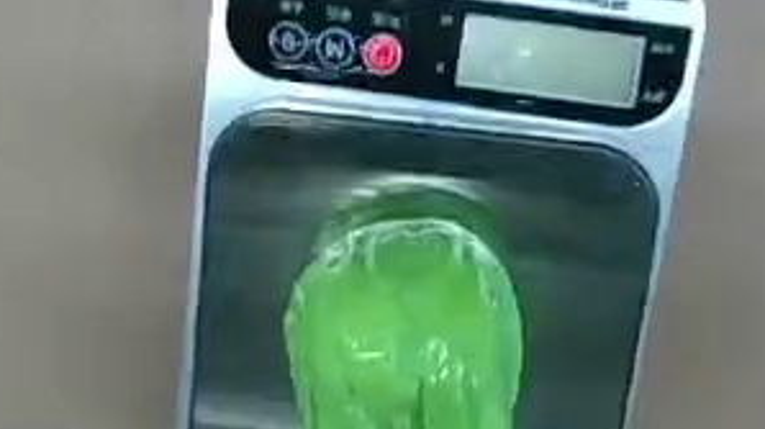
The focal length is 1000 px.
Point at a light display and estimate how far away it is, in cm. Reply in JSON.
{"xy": [548, 60], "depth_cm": 29.9}
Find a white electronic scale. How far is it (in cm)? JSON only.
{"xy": [191, 376], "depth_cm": 32.1}
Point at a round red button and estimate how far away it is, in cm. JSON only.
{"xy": [381, 55], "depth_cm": 30.1}
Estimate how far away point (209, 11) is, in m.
0.320
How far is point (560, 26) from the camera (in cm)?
29.7
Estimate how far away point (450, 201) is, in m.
0.308
